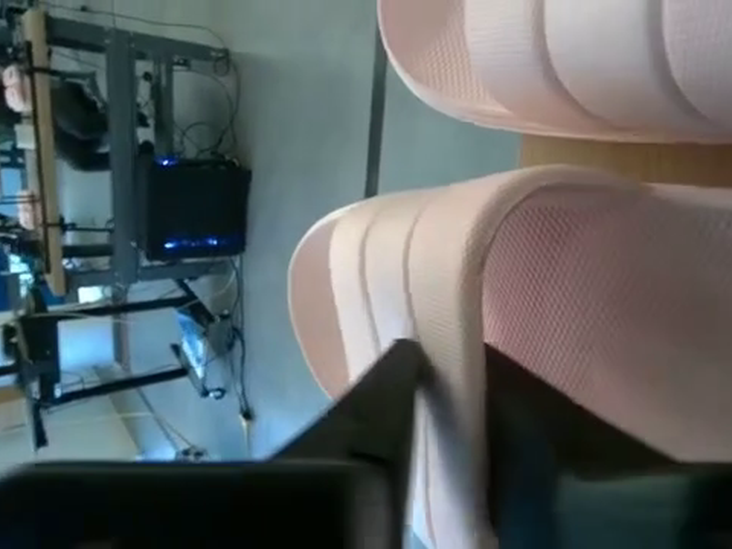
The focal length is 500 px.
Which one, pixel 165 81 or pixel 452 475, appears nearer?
pixel 452 475

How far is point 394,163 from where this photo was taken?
1679 mm

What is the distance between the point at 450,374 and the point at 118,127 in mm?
2940

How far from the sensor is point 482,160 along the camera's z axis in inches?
54.32

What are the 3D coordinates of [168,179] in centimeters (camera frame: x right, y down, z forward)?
(-97.5, -47.3, 253.3)

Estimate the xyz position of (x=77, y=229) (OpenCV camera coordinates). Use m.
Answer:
(-1.682, -0.262, 3.010)

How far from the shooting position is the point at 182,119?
10.299ft

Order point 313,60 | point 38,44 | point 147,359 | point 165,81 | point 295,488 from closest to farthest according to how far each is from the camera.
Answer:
1. point 295,488
2. point 313,60
3. point 38,44
4. point 165,81
5. point 147,359

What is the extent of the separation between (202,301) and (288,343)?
110.4 centimetres

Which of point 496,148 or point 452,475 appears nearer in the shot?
point 452,475

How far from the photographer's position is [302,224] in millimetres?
2226

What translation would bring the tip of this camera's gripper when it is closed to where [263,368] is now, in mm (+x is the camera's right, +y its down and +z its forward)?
(-573, 492, 2628)

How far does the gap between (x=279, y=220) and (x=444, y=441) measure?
2.354 meters

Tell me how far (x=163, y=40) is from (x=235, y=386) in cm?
196.8

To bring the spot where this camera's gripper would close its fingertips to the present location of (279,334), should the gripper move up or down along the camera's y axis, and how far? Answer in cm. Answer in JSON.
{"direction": "down", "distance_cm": 28.5}

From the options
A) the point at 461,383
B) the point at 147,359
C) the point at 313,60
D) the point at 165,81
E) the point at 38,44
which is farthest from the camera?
the point at 147,359

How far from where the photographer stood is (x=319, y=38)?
1.966 meters

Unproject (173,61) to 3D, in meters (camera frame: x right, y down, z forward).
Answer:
(-1.044, -1.158, 2.772)

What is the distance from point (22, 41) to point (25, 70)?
0.131m

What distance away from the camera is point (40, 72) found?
2437 mm

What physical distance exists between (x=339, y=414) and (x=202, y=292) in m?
3.424

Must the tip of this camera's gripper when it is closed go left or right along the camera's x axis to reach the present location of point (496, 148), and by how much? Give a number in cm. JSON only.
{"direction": "right", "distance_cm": 34.0}

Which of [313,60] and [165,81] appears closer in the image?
[313,60]

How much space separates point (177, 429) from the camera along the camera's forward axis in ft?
13.203

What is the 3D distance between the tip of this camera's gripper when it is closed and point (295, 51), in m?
2.257

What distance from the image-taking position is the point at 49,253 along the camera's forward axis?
2.621m

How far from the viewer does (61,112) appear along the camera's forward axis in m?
2.769
